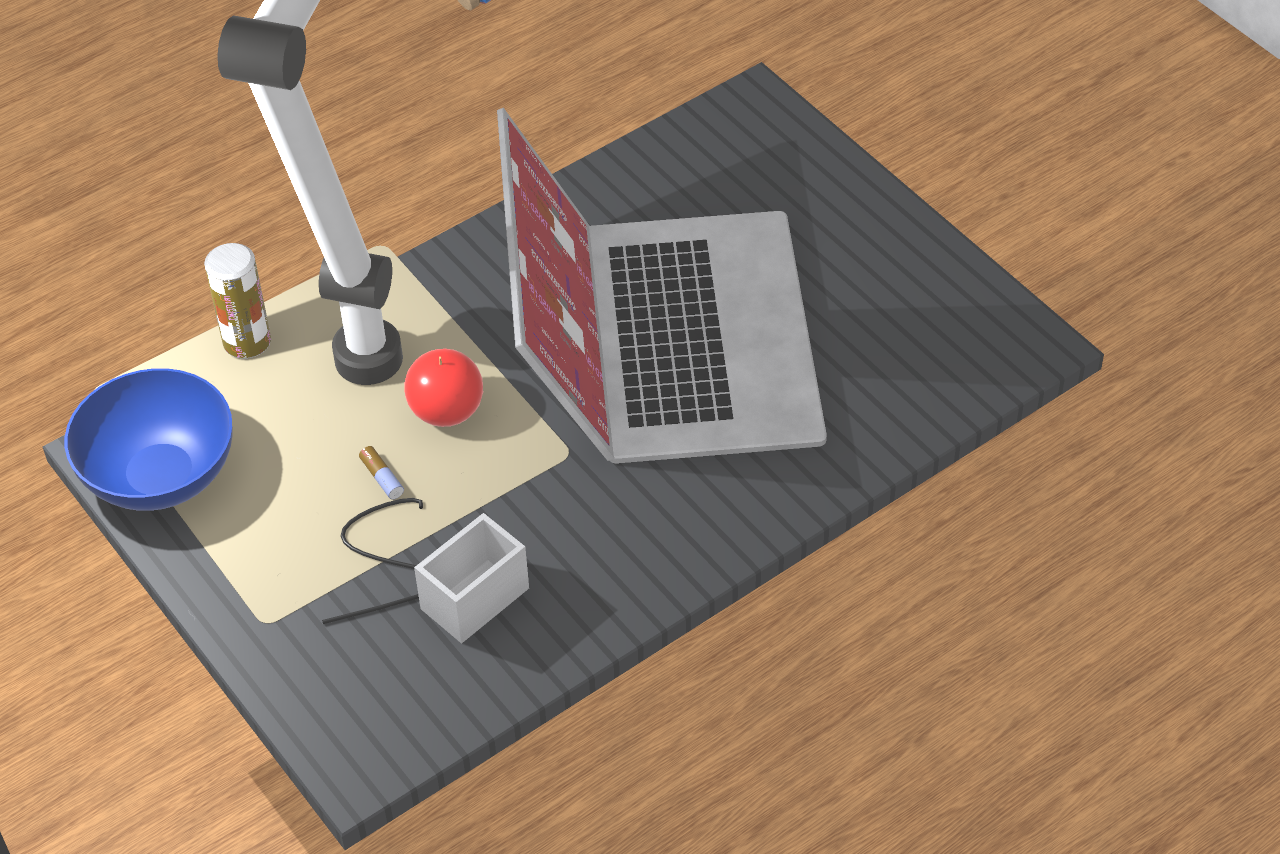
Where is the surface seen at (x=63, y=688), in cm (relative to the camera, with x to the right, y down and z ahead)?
(-75.1, 34.0, 316.2)

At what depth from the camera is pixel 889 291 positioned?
2.695m

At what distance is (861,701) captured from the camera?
3.125m

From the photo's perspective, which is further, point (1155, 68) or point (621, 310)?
point (1155, 68)

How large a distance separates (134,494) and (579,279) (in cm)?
52.8

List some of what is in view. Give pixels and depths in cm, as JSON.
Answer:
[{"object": "battery", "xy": [381, 472], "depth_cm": 252.2}, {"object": "can", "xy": [238, 300], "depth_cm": 257.3}]

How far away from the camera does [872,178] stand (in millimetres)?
2807

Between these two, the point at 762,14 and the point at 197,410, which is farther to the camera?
the point at 762,14

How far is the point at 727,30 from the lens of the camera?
394.7cm

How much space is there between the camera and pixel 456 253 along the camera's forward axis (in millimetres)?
2745

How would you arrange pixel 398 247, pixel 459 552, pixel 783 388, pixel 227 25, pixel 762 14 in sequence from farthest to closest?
pixel 762 14, pixel 398 247, pixel 783 388, pixel 459 552, pixel 227 25

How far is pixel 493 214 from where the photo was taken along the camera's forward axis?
2.783 m

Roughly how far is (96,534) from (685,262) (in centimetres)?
105.4

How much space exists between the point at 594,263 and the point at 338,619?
1.759ft

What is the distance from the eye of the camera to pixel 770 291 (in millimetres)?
2682

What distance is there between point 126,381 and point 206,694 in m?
0.717

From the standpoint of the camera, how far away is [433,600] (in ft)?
7.854

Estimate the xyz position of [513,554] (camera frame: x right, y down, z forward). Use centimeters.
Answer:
(-12.4, 12.5, 238.7)
